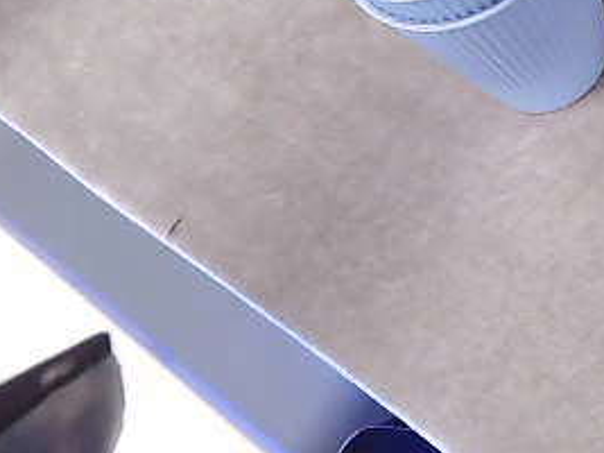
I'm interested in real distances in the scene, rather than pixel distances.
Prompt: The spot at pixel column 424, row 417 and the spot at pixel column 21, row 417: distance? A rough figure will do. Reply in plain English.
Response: Measured in 3D, the distance from the spot at pixel column 424, row 417 to the spot at pixel column 21, row 417 is 30 centimeters.

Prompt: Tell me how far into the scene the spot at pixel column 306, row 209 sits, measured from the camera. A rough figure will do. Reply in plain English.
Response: The distance between the lens and the spot at pixel column 306, row 209 is 45 centimeters.

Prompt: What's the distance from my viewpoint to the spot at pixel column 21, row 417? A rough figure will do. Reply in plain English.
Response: Along the camera's viewing axis, the spot at pixel column 21, row 417 is 11 centimeters out.

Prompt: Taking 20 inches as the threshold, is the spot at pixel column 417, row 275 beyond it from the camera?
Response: No.

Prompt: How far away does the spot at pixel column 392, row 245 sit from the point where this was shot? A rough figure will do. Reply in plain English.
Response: Along the camera's viewing axis, the spot at pixel column 392, row 245 is 42 centimeters out.

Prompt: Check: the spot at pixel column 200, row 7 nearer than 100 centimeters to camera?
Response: Yes.

